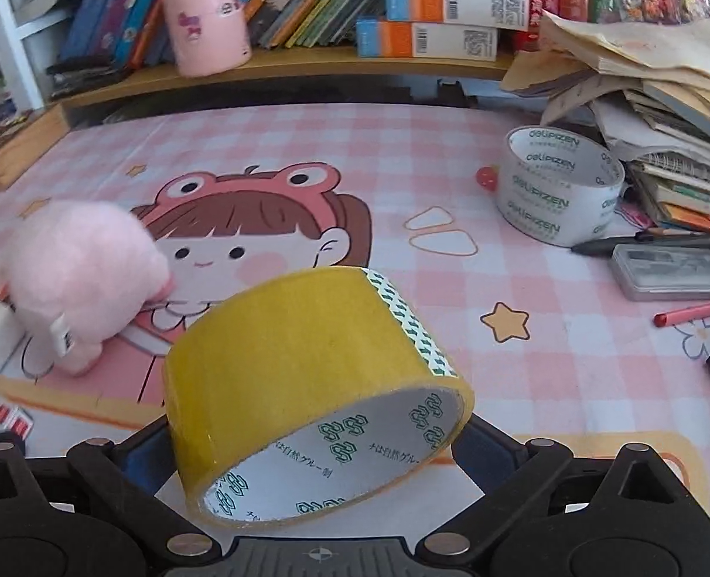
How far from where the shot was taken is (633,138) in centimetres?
23.7

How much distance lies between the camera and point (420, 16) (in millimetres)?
374

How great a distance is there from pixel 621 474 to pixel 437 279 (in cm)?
16.6

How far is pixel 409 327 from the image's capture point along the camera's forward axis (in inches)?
4.02

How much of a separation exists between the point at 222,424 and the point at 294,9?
0.495m

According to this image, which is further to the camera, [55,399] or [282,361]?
[55,399]

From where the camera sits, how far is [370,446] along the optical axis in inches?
5.15

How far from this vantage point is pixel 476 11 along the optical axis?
14.24 inches

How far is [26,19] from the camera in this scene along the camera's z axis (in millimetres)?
377

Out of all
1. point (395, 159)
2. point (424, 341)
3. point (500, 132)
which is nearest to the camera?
point (424, 341)

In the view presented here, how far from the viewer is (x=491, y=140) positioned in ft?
1.148

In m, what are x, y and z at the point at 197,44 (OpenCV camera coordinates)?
(-0.158, -0.260, 0.387)

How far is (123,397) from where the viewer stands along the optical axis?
18.2cm

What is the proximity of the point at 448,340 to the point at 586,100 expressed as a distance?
0.231m

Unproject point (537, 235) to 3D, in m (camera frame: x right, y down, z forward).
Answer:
(0.111, -0.033, 0.249)

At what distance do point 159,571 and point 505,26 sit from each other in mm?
479

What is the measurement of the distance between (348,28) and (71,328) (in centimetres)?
43.3

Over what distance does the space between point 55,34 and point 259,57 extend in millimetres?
341

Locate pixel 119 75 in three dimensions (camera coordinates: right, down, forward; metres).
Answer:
(-0.297, -0.283, 0.461)

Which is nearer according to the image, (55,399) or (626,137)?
(55,399)

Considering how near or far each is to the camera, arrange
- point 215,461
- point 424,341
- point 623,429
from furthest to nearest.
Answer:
point 623,429 → point 424,341 → point 215,461

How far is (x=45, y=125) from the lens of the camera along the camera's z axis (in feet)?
1.370

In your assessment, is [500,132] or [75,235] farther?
[500,132]
